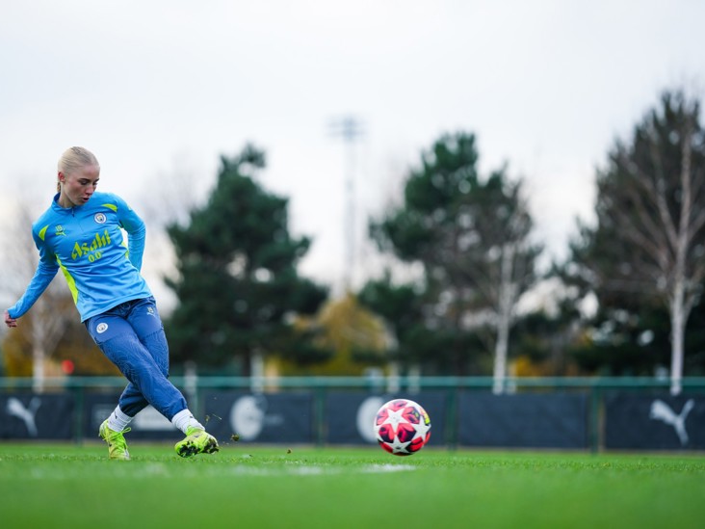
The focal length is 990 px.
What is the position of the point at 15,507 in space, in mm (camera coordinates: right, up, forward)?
(-1321, -952, 3858)

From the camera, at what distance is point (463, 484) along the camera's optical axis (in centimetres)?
497

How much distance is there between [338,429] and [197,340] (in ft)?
68.1

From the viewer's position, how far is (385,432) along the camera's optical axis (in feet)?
25.3

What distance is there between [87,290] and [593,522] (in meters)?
4.35

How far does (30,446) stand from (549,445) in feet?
33.1

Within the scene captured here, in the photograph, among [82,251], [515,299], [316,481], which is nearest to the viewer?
[316,481]

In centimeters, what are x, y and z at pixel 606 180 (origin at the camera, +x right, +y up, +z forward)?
(877, 290, 3458)

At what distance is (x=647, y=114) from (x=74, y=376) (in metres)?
27.7

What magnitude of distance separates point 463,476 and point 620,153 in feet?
99.8

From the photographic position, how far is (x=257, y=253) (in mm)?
39999

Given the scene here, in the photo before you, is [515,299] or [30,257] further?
[30,257]

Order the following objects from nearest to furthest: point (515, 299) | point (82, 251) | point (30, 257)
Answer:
point (82, 251), point (515, 299), point (30, 257)

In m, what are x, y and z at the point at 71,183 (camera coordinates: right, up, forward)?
(-1.93, 0.56, 6.78)

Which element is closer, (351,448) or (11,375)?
(351,448)

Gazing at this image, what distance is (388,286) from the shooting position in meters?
38.5

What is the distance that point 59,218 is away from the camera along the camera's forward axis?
6.97 meters

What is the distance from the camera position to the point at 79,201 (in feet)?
22.7

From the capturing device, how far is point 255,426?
1969 cm

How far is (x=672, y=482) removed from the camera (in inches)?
218

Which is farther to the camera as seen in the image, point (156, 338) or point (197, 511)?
point (156, 338)

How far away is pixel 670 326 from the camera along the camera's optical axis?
1350 inches

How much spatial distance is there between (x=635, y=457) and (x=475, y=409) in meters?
5.13
